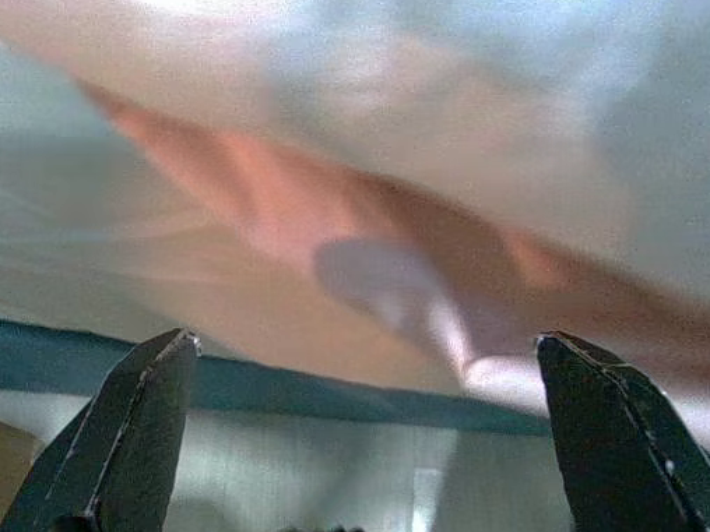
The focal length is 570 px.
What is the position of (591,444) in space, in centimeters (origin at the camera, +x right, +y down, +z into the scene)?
(3.8, 2.9, 9.0)

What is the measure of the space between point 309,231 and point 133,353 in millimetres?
130

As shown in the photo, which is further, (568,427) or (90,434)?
(568,427)

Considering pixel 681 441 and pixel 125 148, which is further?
pixel 125 148

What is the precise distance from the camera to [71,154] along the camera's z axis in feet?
0.668

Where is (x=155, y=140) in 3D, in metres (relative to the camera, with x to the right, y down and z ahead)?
(-0.070, -0.044, 0.199)

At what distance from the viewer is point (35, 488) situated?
0.067 m

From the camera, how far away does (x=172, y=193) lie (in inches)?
8.23

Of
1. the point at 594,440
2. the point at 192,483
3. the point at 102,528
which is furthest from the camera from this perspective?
the point at 192,483

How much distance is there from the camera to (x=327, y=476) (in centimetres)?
55.9

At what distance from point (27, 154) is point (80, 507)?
0.182 m

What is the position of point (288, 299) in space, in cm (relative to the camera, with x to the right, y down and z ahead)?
(-2.9, 1.5, 24.7)

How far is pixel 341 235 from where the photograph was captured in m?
0.215

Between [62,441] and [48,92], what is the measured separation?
0.168 m

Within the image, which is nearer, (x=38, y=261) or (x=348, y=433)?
(x=38, y=261)

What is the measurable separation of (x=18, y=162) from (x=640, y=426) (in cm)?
22.0

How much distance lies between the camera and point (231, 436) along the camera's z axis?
0.559 m

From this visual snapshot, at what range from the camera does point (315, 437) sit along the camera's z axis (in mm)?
565

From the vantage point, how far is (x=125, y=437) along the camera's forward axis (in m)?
0.073

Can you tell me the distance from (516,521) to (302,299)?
0.429 m

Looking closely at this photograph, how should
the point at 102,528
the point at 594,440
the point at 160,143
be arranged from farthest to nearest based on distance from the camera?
1. the point at 160,143
2. the point at 594,440
3. the point at 102,528

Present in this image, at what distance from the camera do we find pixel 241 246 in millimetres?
225

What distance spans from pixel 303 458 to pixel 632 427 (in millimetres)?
516
